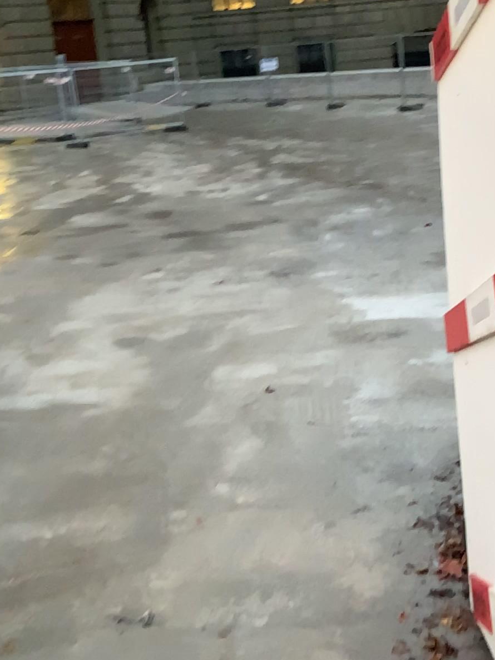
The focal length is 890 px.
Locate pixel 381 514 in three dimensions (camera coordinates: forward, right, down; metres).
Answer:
(4.06, 0.61, 0.83)

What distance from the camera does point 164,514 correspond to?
4.25 metres

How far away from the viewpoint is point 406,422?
4.90 m

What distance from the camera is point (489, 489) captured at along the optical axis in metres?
2.82

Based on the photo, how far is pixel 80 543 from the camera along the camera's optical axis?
409 centimetres

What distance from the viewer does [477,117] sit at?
7.70 feet

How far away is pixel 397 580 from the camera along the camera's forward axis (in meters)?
3.61

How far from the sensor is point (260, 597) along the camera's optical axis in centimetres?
356

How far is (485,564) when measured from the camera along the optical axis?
113 inches

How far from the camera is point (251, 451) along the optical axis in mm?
4716
